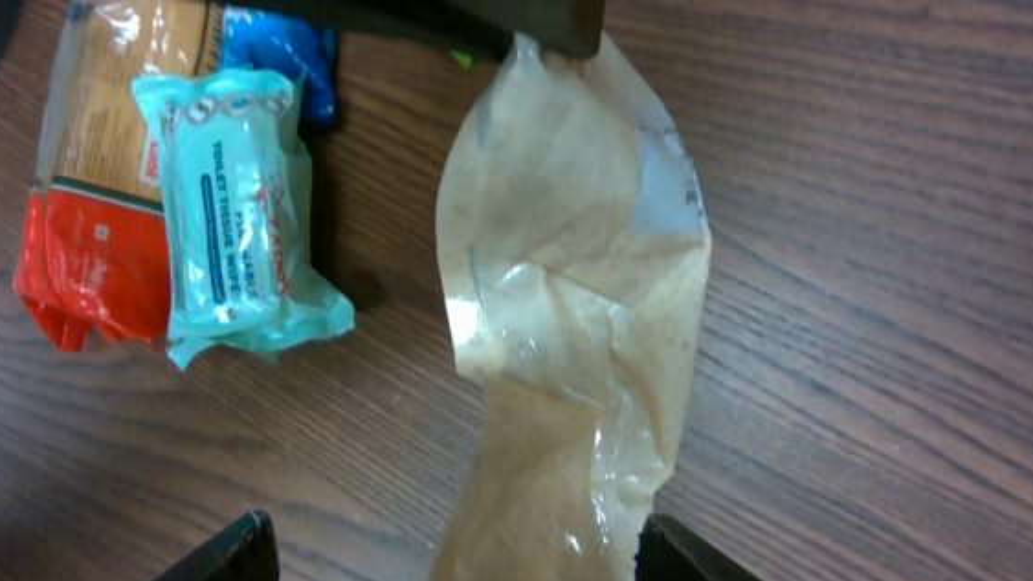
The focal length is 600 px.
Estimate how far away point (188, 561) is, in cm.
7.5
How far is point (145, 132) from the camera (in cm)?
25.2
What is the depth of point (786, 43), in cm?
22.6
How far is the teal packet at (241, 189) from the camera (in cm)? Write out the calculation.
Real size ~ 11.4 cm
Endpoints: (225, 72), (263, 350)
Apparent size = sqrt((263 - 225)**2 + (350 - 72)**2) = 281 px
Depth = focal length * real size / apparent size = 600 * 11.4 / 281 = 24.3 cm
